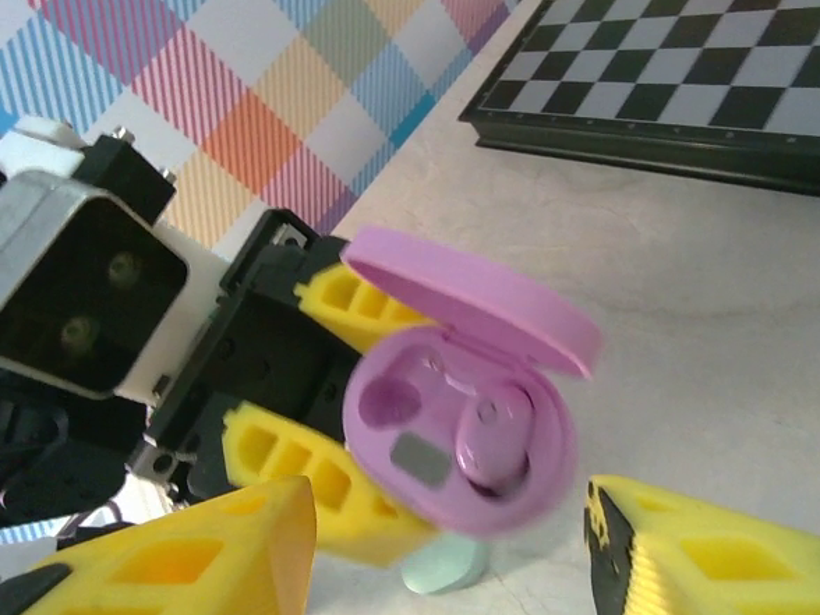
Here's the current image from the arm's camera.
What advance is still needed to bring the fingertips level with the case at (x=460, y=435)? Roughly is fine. 1 in
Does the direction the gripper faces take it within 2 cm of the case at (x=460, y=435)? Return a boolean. true
